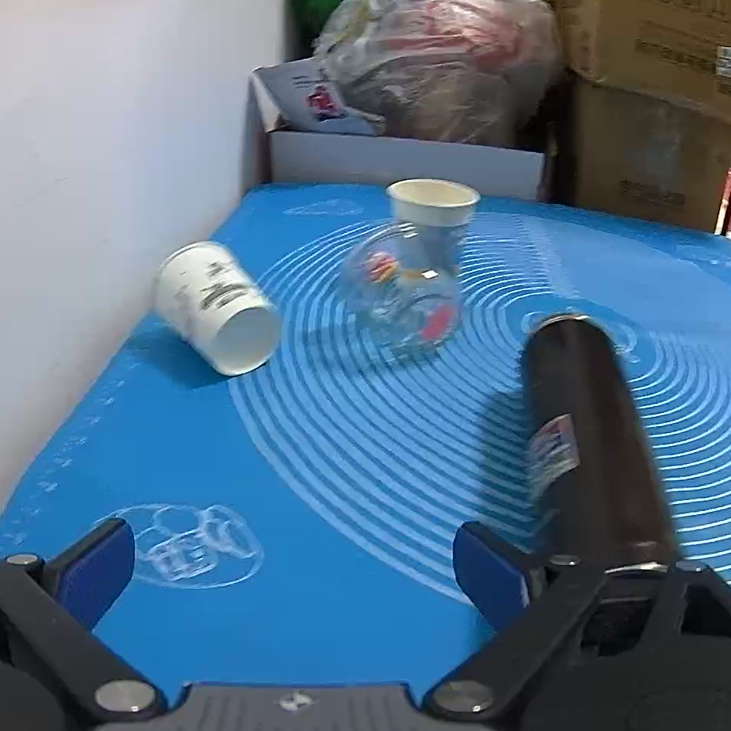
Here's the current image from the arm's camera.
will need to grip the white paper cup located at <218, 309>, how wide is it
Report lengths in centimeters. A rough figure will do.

About 6 centimeters

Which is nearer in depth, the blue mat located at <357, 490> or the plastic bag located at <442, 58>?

The blue mat

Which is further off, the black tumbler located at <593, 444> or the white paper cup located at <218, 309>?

The white paper cup

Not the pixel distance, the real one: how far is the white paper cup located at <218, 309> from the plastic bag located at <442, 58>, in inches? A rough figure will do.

About 22 inches

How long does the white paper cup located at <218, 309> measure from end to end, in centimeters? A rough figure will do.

About 10 centimeters

